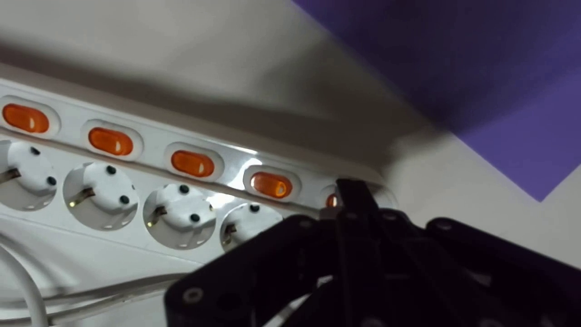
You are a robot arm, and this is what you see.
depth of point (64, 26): 18.5 centimeters.
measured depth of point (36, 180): 19.1 centimeters.
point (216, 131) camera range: 17.8 centimeters.
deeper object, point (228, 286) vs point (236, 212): Point (236, 212).
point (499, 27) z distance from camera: 18.3 centimeters.
